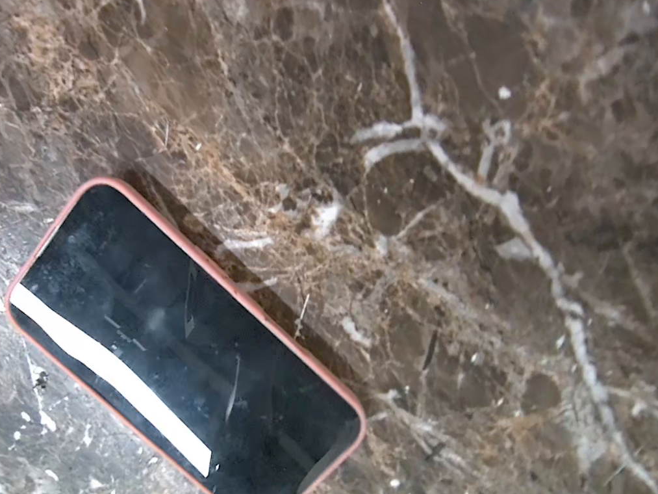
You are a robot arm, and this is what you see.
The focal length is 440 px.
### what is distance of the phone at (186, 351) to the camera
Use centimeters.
approximately 17.0 cm

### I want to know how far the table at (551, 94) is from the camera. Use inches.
approximately 7.4 in

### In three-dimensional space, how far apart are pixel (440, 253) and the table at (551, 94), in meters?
approximately 0.066 m

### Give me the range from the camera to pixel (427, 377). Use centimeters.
approximately 19.5 cm

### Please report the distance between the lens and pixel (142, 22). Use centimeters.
approximately 16.0 cm

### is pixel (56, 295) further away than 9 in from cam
nope

